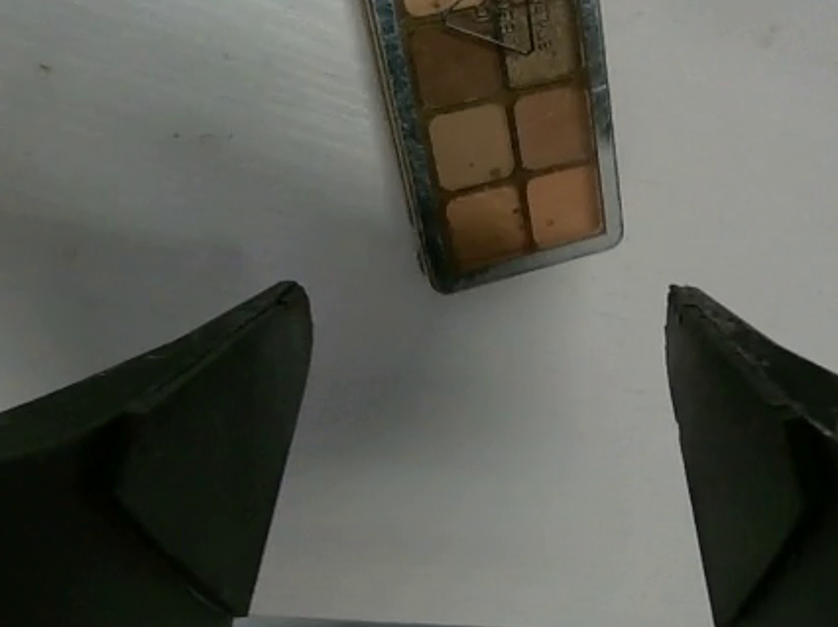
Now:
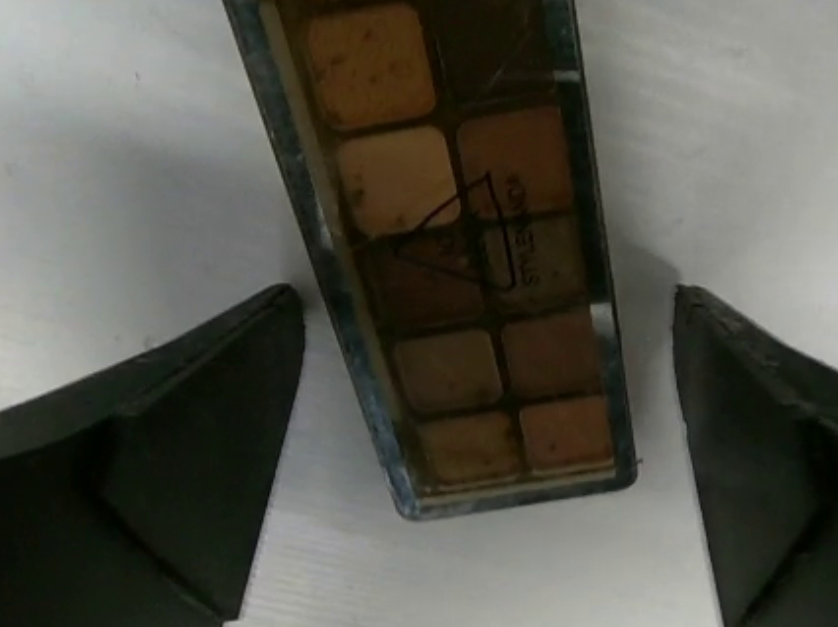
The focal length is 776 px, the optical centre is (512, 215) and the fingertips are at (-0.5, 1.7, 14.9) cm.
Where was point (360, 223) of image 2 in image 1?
[406, 2]
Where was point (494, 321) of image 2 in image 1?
[509, 95]
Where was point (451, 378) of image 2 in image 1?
[472, 158]
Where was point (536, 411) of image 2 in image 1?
[540, 184]
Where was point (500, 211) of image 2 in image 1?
out of view
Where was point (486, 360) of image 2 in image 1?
[501, 138]
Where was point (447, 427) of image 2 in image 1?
[469, 202]
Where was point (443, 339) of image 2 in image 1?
[467, 115]
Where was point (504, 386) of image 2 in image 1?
[515, 161]
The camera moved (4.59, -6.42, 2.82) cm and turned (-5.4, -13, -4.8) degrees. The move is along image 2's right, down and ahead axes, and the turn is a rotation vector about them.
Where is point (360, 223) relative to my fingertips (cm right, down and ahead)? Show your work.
Match in image 1: (406, 2)
Lens distortion: small
Without the rotation = (406, 2) rotated by (5.4, 13, 4.8) degrees = (604, -79)
Shift in y = -79 − 223 = -302 px
Pixels from centre = -79 − 215 = -294 px
Depth = (focal length × move down − pixels from centre × move ahead) / shift = (776 × (-6.42) − (-294) × 2.82) / (-302) = (-4981.92 − (-829.08)) / (-302) = -4152.84 / (-302) = 13.8 cm
Right of the camera = (x − centre x) × depth / focal length = (360 − 512) × 13.8 / 776 = -2.7 cm
Down from the camera = (y − centre y) × depth / focal length = (223 − 215) × 13.8 / 776 = 0.1 cm
Offset = (right, down, depth) − fingertips = (-2.7, 0.1, 13.8) − (-0.5, 1.7, 14.9) = (-2.2, -1.6, -1.1) cm
Between the fingers? no
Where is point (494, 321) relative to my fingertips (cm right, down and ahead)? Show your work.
Match in image 1: (509, 95)
Lens distortion: small
Without the rotation = (509, 95) rotated by (5.4, 13, 4.8) degrees = (704, 22)
Shift in y = 22 − 321 = -299 px
Pixels from centre = 22 − 215 = -193 px
Depth = (focal length × move down − pixels from centre × move ahead) / shift = (776 × (-6.42) − (-193) × 2.82) / (-299) = (-4981.92 − (-544.26)) / (-299) = -4437.66 / (-299) = 14.8 cm
Right of the camera = (x − centre x) × depth / focal length = (494 − 512) × 14.8 / 776 = -0.3 cm
Down from the camera = (y − centre y) × depth / focal length = (321 − 215) × 14.8 / 776 = 2.0 cm
Offset = (right, down, depth) − fingertips = (-0.3, 2.0, 14.8) − (-0.5, 1.7, 14.9) = (0.2, 0.3, -0.1) cm
Between the fingers? yes
